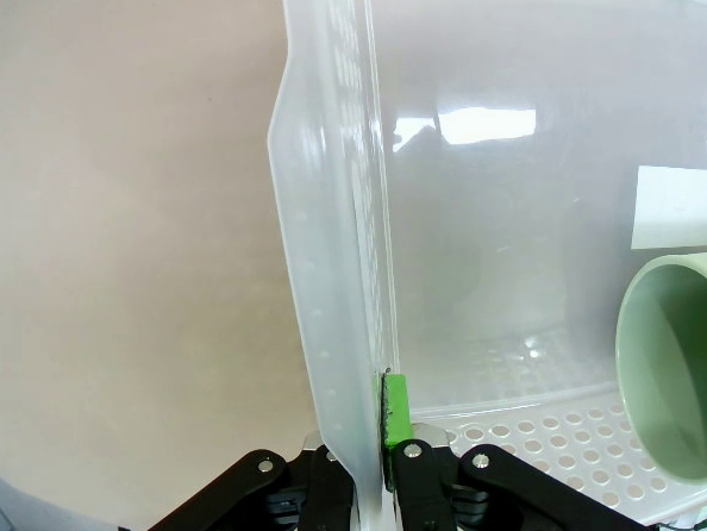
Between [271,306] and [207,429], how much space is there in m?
0.097

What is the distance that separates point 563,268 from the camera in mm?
173

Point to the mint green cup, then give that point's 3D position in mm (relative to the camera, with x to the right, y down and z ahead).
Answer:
(686, 362), at (152, 44, 152)

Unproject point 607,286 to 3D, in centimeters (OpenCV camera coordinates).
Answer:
(11.7, 0.9, 17.5)

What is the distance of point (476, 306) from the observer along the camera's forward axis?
0.602 feet

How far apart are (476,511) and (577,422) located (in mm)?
125

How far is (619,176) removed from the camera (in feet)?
0.503

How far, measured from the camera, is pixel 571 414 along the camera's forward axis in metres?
0.182

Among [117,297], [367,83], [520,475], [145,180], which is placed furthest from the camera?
[117,297]

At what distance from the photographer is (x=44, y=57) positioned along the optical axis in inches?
6.12

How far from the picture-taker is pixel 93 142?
0.171 metres

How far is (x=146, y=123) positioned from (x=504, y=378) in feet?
0.665

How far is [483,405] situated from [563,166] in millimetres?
121

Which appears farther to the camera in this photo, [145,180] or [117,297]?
[117,297]

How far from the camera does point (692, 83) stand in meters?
0.135

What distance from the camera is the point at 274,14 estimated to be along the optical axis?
0.145 metres

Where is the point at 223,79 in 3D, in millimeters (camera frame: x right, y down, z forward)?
(-52, -74, 156)

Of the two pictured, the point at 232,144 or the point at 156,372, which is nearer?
the point at 232,144
